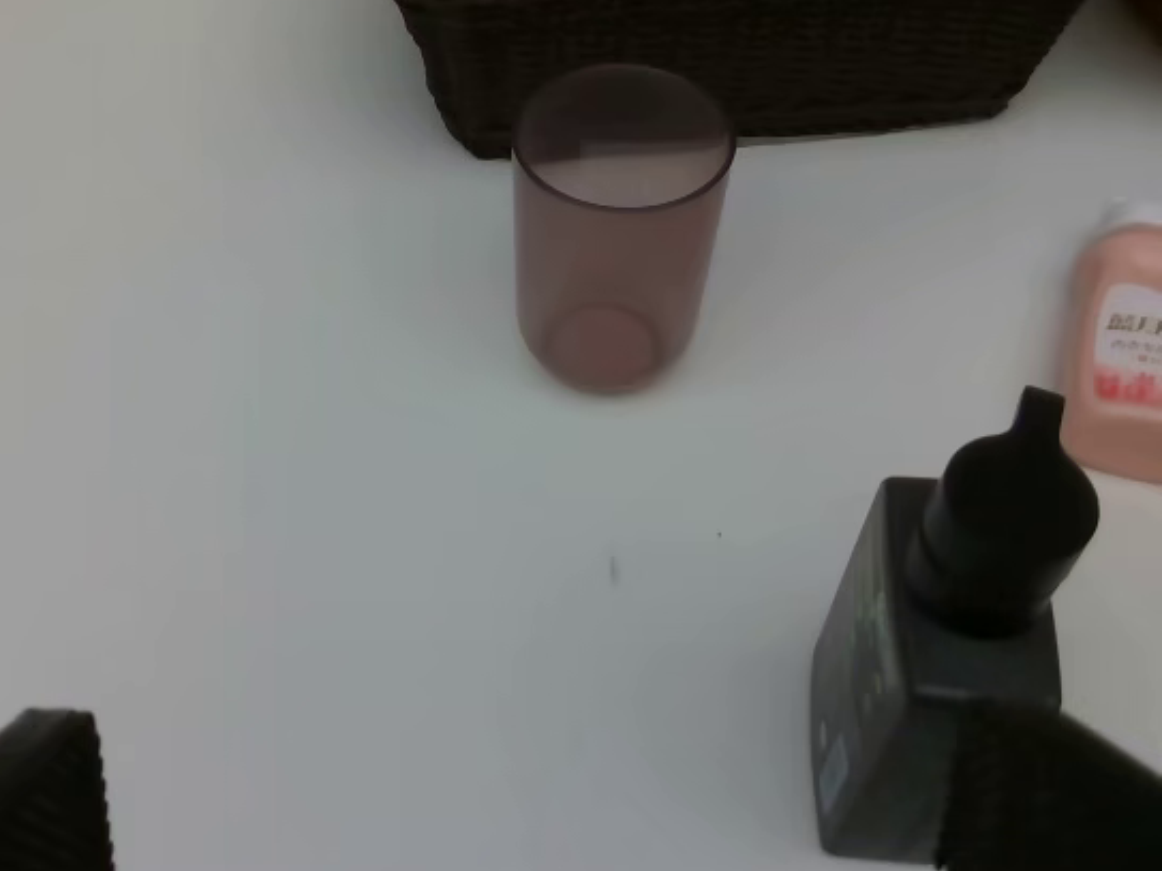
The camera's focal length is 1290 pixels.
A ruler laid along the cup would read about 4.2 inches.
The width across the cup works out to 2.4 inches.
Taking depth into account, the cup at (x=621, y=225) and the pump bottle at (x=938, y=688) are 6.3 inches apart.
The pump bottle is at a depth of 10.4 inches.
